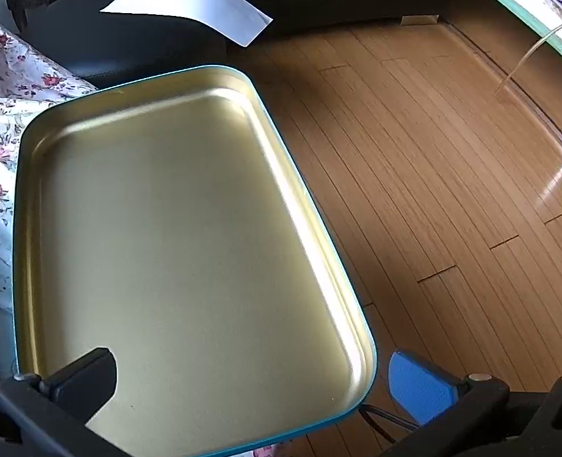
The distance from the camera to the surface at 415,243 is 0.724 metres.
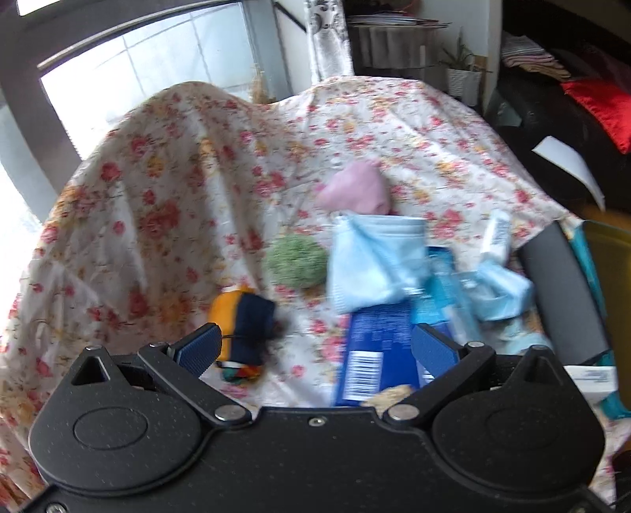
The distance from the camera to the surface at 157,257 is 0.256 metres.
